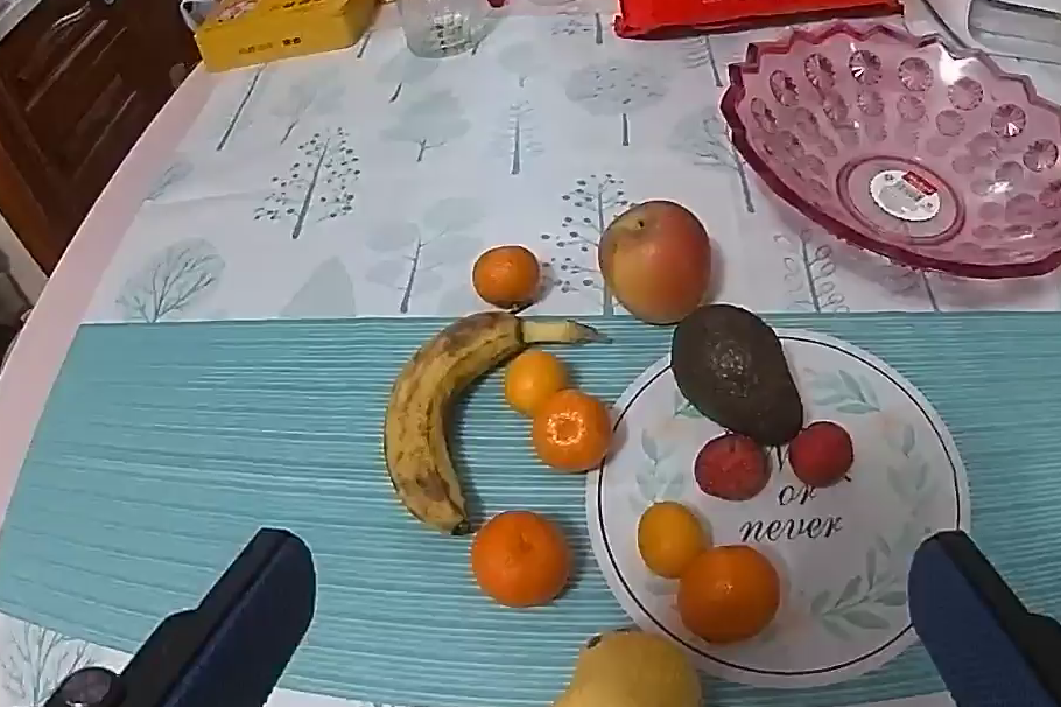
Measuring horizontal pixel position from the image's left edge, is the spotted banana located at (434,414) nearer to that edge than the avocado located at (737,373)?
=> yes
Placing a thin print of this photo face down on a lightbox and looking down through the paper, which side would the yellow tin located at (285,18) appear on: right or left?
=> right
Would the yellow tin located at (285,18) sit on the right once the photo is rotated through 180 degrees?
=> yes
